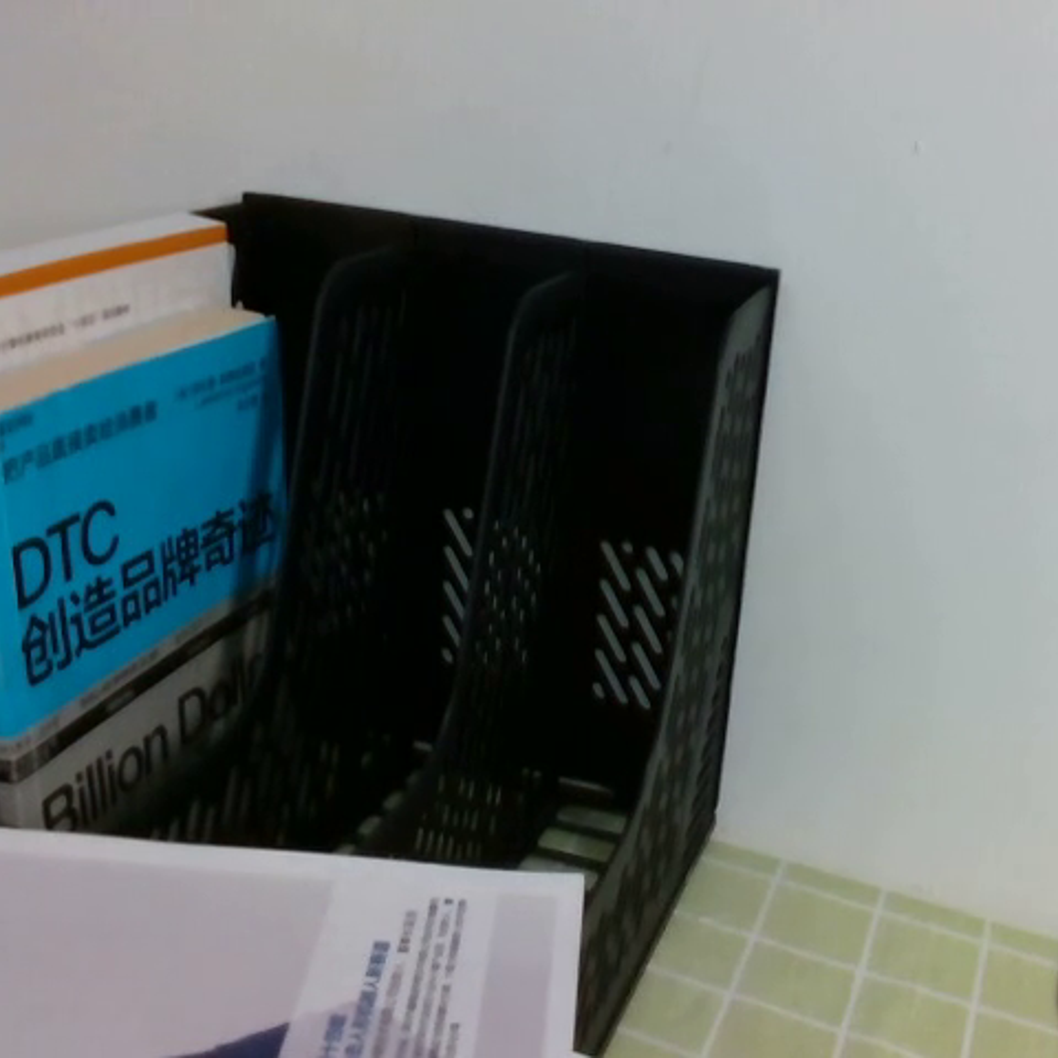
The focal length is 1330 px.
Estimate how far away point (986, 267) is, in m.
0.476
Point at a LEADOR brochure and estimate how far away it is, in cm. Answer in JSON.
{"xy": [82, 946], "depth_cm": 34.9}
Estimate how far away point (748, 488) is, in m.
0.522
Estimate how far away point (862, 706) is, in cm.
55.5
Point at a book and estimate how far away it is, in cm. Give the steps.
Location: (111, 494)
Endpoints: (111, 338), (111, 807)
Apparent size = 807 − 338 = 469 px
True size ≈ 17.3 cm
Distance from the camera = focal length × true size / apparent size = 1330 × 17.3 / 469 = 49.1 cm
